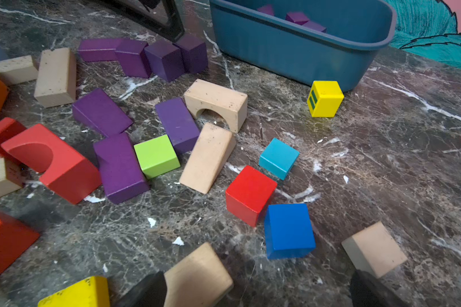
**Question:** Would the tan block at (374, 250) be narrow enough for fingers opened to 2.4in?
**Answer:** Yes.

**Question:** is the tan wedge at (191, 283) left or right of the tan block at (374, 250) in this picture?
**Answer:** Left.

